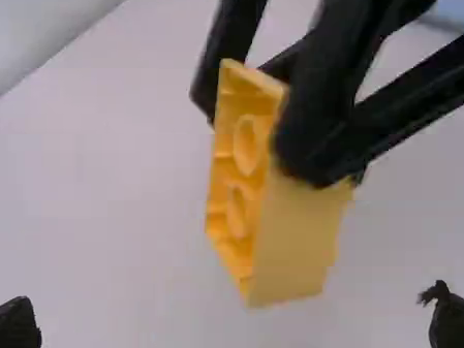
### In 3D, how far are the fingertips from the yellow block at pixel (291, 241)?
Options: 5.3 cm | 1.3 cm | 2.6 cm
2.6 cm

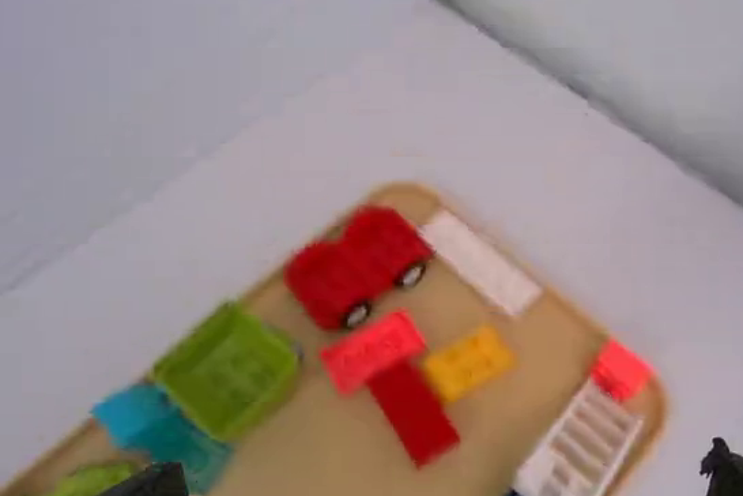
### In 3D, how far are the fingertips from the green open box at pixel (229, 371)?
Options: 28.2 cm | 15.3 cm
28.2 cm

